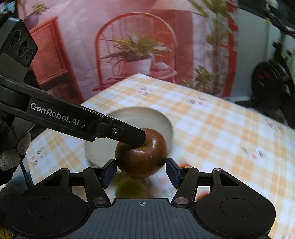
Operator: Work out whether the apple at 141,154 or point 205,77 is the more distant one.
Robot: point 205,77
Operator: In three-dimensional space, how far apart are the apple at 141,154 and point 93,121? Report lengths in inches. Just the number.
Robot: 2.4
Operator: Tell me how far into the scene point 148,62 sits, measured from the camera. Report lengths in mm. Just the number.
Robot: 644
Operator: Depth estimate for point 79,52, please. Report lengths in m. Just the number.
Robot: 0.524
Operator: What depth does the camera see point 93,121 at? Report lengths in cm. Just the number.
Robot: 8.8
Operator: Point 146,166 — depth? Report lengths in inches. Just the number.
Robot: 5.1
